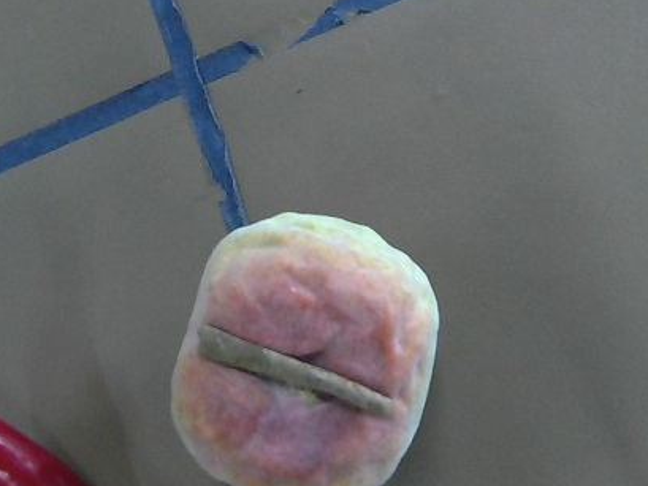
How far off is the spot at [564, 160] from whoever took this picture?
[A] 23.7 centimetres
[B] 11.1 centimetres
Answer: A
the spot at [238, 453] or the spot at [54, 287] nearer to camera
[A] the spot at [238, 453]
[B] the spot at [54, 287]
Answer: A
Report the depth value at the spot at [436, 450].
[A] 24.2 centimetres
[B] 52.8 centimetres
Answer: A
Work out how far the spot at [200, 220] is from the camera's viewpoint.
[A] 12.3 centimetres
[B] 26.2 centimetres
Answer: B
From the viewpoint of this shot, is the spot at [35, 355] under 20 centimetres away?
[A] No
[B] Yes
Answer: A
How far off is the spot at [444, 285] from whoever took this picture?
[A] 13.3 centimetres
[B] 4.0 centimetres
[C] 7.3 centimetres
[D] 24.4 centimetres
Answer: D
